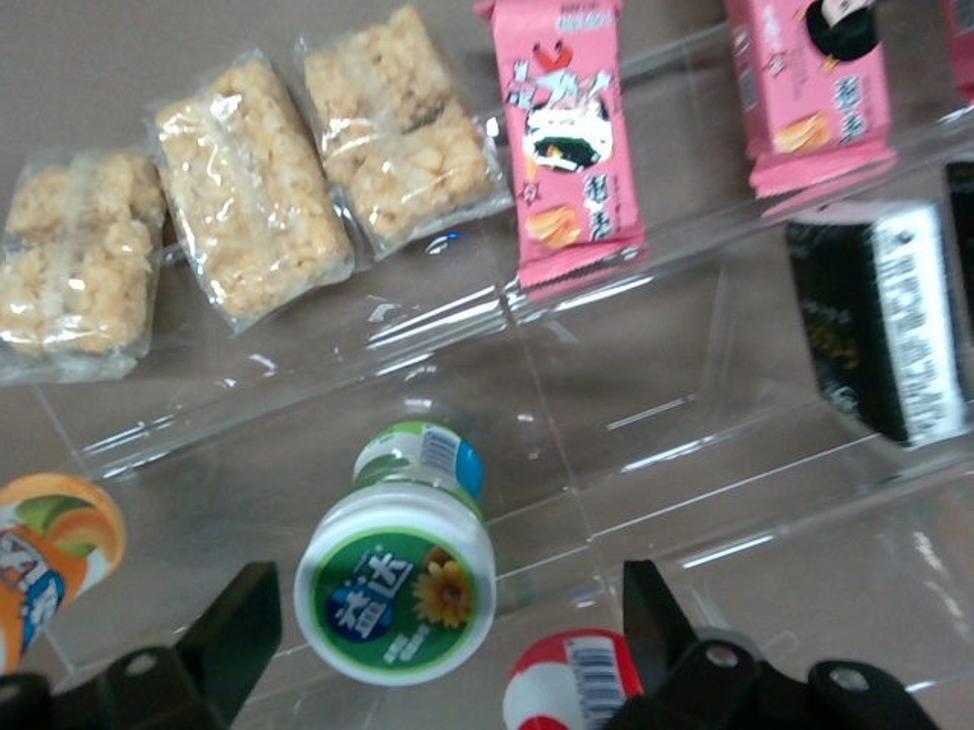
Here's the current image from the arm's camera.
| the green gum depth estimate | 15.6cm |
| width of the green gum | 5.2cm |
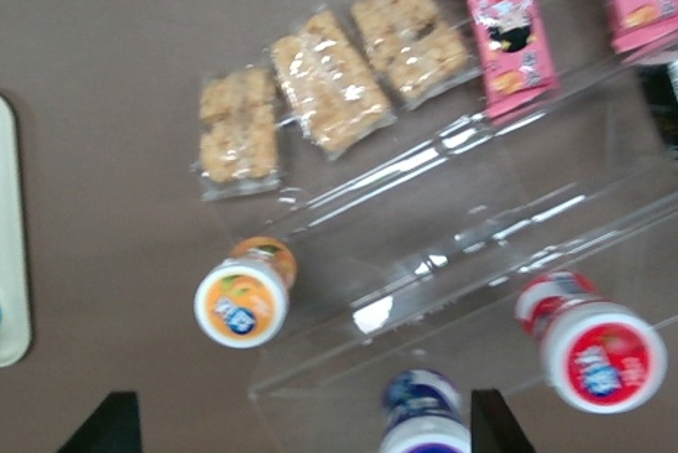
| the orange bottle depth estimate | 35.0cm |
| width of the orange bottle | 5.4cm |
